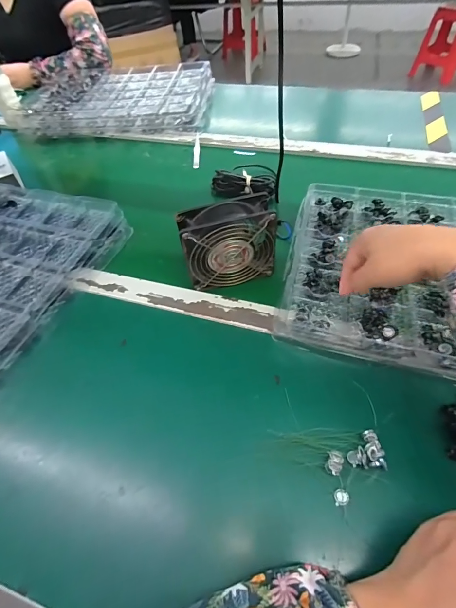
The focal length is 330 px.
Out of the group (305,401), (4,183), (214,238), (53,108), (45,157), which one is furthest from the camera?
(45,157)

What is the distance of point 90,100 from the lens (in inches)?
32.76

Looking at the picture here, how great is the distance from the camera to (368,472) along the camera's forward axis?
0.31m

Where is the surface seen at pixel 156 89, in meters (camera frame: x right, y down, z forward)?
(-0.184, -0.553, 0.826)

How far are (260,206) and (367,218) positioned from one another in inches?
8.20

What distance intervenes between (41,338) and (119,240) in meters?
0.19

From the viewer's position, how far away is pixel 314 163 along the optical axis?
0.67m

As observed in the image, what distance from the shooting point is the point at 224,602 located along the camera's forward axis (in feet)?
0.81

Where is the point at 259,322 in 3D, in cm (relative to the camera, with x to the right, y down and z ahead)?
(4.0, 2.2, 42.2)

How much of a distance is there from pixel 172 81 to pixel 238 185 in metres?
0.47

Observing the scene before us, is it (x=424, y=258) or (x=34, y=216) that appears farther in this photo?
(x=34, y=216)

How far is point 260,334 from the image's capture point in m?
0.42

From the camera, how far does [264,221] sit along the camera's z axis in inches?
15.48

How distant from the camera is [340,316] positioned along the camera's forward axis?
39.9cm

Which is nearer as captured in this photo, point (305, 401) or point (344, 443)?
point (344, 443)

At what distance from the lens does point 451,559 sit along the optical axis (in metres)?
0.21

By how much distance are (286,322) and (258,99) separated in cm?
241.8

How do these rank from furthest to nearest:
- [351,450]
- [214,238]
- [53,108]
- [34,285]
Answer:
1. [53,108]
2. [34,285]
3. [214,238]
4. [351,450]

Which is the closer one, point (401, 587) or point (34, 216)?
point (401, 587)

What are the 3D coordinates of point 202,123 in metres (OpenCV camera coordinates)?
(-0.061, -0.433, 0.772)

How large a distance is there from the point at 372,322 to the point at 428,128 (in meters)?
0.56

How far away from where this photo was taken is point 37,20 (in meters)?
1.05

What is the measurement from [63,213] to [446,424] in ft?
2.00
